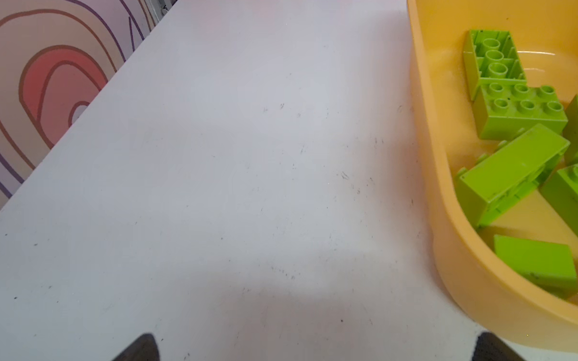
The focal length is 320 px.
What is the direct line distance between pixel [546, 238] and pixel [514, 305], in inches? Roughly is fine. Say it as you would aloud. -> Four inches.
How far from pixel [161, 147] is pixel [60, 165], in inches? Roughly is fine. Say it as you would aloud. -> Three inches.
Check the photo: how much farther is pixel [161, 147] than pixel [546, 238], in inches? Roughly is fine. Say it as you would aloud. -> Three inches.
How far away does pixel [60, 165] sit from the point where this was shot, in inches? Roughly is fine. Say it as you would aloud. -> Ten inches.
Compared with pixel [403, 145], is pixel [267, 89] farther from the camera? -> Yes.
